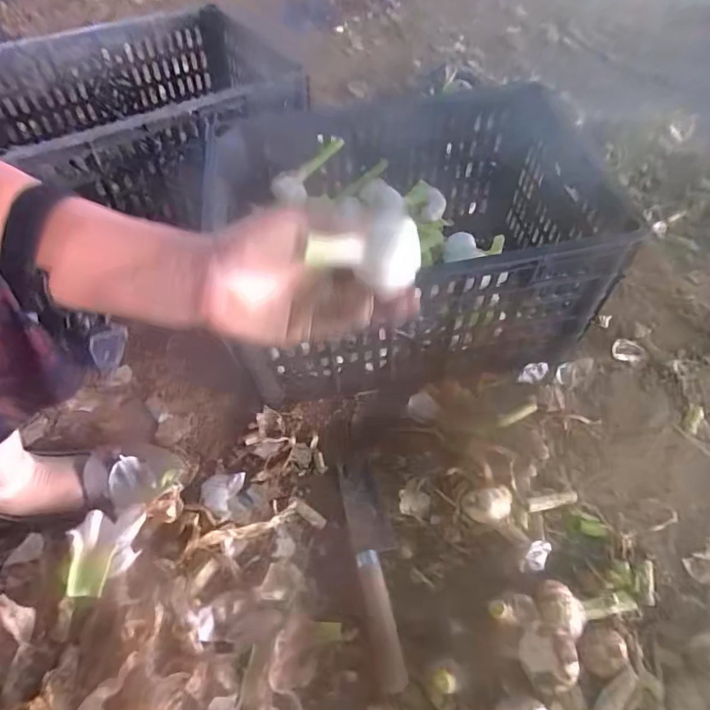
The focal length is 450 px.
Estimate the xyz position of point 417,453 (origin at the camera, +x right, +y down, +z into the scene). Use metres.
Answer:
(0.078, 0.123, 0.568)

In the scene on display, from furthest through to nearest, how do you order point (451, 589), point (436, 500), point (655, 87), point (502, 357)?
point (655, 87) > point (502, 357) > point (436, 500) > point (451, 589)

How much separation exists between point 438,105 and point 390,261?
425mm

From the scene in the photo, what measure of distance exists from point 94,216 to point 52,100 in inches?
25.18

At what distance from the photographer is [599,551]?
485mm

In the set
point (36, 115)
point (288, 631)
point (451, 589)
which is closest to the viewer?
point (288, 631)

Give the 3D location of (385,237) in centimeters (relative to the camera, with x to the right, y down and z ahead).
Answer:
(2.0, -7.7, 29.6)

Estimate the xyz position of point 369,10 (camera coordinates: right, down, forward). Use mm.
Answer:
(44, -1058, 1384)

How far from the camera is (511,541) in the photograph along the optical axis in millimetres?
483

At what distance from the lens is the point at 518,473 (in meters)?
0.523

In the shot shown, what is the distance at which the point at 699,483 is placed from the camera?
0.532 meters

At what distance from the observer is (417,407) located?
59.7 centimetres

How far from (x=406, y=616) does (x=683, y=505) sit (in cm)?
34.0

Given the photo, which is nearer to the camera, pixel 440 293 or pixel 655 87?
pixel 440 293

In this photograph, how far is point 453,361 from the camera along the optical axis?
58.4cm

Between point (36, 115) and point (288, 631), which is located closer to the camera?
point (288, 631)

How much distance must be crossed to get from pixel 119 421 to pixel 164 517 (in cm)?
17.6

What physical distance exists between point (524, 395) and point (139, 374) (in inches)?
20.45

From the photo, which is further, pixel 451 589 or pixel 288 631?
pixel 451 589

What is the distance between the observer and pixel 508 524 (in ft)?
1.598

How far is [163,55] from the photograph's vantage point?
0.817 metres

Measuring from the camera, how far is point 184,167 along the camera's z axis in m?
0.673

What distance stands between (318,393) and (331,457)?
0.087 m
